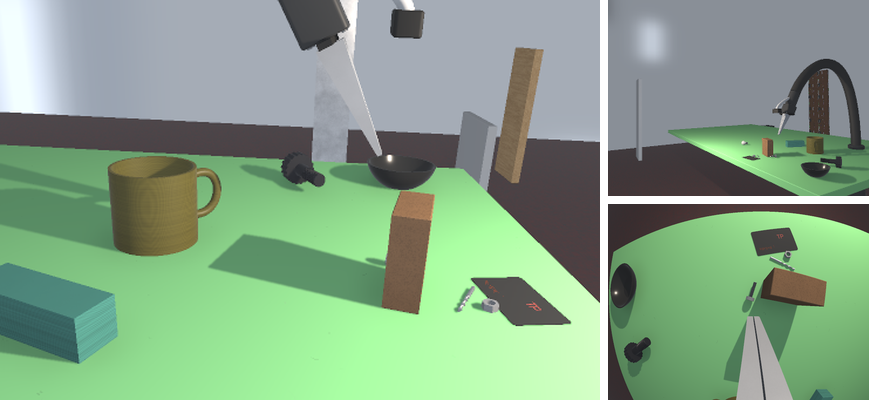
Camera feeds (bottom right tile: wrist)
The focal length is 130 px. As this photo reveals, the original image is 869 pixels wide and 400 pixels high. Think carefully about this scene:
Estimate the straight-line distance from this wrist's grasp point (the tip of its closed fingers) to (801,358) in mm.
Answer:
189

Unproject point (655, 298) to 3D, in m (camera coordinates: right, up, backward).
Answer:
(-0.180, 0.008, -0.234)

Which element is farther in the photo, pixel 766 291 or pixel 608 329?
pixel 608 329

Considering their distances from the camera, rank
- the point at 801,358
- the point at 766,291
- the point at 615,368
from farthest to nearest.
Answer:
the point at 615,368, the point at 801,358, the point at 766,291

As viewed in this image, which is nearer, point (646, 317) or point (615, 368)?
point (646, 317)

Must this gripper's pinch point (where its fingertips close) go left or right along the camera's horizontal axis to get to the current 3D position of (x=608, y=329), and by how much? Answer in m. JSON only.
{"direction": "left", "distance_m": 1.712}

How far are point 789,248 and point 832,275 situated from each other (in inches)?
4.43

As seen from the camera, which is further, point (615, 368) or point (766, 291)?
point (615, 368)

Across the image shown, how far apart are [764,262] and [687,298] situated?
161 millimetres

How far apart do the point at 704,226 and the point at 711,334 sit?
22.3cm

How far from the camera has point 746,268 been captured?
224 mm

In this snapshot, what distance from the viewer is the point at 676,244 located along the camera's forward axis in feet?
0.76

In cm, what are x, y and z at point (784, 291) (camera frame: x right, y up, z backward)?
(5.1, 1.1, -13.3)

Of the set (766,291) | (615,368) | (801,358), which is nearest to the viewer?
(766,291)

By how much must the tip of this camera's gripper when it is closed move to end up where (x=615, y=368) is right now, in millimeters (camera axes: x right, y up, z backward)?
(-1789, -946, -892)

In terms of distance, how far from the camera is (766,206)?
35.62 inches

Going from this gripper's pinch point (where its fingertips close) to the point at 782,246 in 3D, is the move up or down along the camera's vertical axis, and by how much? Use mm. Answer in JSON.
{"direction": "up", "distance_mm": 121}

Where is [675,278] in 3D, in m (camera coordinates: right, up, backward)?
(-0.127, 0.048, -0.231)

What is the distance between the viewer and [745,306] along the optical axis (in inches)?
8.81

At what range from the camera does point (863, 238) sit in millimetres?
206

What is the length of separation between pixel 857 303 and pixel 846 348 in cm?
11.4

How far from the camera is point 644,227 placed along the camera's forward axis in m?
0.97

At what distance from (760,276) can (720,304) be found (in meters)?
0.09

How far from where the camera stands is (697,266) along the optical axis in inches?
9.02

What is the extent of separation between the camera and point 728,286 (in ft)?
0.74

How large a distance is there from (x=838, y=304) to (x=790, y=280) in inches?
7.01

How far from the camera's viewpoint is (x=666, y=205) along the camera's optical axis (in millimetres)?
962
